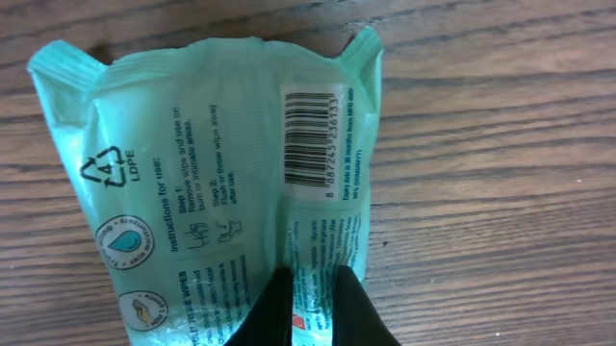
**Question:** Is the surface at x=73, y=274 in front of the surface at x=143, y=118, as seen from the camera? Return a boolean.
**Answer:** false

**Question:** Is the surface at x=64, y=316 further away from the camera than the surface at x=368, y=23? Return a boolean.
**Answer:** true

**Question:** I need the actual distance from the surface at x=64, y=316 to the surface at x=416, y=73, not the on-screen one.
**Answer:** 147 mm

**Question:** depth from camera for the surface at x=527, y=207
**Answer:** 112 mm

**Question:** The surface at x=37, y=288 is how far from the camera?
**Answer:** 108 mm

